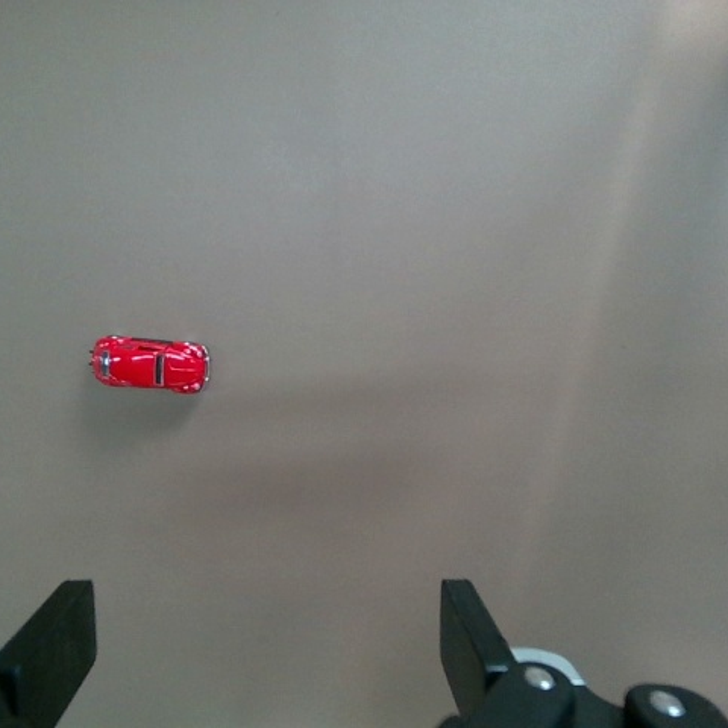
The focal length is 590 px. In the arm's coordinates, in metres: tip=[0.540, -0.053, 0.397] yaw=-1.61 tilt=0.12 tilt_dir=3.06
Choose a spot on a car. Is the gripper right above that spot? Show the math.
Car: pixel (122, 360)
Where the gripper would land: (298, 348)
Offset right in the picture ≈ -0.155 m
Offset up in the picture ≈ 0.000 m
Picture right, in the arm's axes = (cos(yaw), sin(yaw)) = (cos(-1.61), sin(-1.61)) = (-0.039, -0.999)
Picture up, in the arm's axes = (-sin(yaw), cos(yaw)) = (0.999, -0.039)
Move = offset right * picture right + offset up * picture up = -0.155 * (-0.039, -0.999) + 0.000 * (0.999, -0.039) = (0.006, 0.155) m
New position = tip + move = (0.540, -0.053) + (0.006, 0.155) = (0.546, 0.102) m
Length of the move = sqrt(0.006^2 + 0.155^2) = 0.155 m
Lined up (within 0.02 m)? 0.155 >= 0.02, so no
